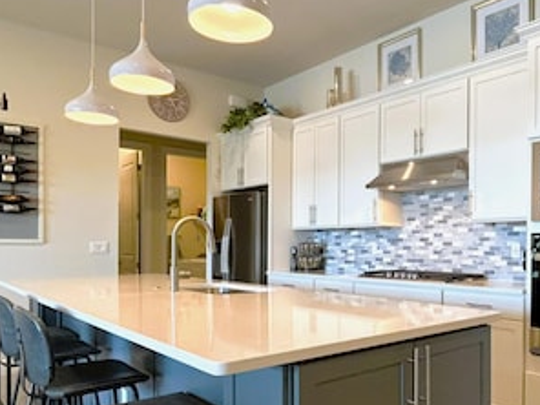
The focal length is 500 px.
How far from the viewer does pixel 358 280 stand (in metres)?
3.72

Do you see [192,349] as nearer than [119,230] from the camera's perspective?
Yes

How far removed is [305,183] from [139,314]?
3.25 metres

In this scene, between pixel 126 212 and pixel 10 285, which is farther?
pixel 126 212

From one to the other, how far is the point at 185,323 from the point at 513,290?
2006mm

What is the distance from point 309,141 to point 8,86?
2.57 m

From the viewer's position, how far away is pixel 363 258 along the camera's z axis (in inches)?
183

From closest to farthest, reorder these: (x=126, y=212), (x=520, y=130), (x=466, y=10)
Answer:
(x=520, y=130) < (x=466, y=10) < (x=126, y=212)

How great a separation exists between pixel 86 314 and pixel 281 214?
3.30 meters

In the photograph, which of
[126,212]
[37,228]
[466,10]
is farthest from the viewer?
[126,212]

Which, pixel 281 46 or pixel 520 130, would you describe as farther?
pixel 281 46

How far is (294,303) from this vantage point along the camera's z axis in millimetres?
2087

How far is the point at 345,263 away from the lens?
4854 mm

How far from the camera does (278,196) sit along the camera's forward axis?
503 centimetres

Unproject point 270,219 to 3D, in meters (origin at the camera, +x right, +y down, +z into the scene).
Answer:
(0.05, 0.20, 4.98)

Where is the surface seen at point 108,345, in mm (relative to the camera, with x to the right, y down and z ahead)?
(-817, 764, 2710)

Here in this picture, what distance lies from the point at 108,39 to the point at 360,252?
9.80 ft

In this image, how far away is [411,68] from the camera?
13.8ft

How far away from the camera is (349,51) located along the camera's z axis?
488 cm

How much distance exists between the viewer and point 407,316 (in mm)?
1618

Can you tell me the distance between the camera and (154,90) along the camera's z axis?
282 centimetres

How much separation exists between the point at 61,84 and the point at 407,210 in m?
3.27

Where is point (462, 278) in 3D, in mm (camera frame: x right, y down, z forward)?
(1415, 559, 3431)
